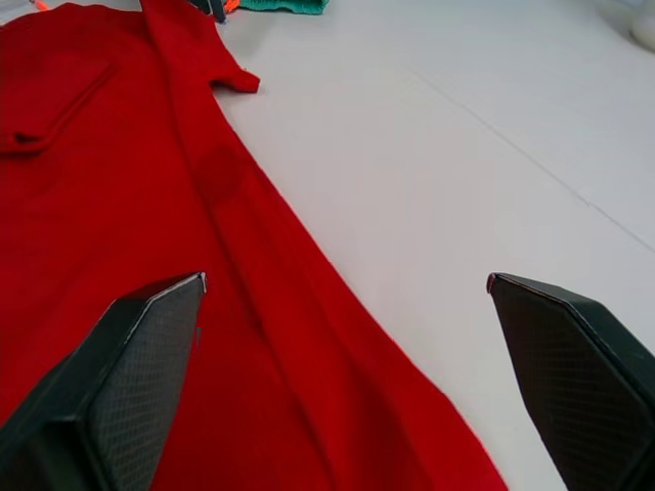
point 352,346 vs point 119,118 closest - Point 352,346
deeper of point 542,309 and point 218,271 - Point 218,271
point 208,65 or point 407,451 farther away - Point 208,65
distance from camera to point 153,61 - 12.3 inches
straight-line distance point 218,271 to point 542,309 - 6.3 inches
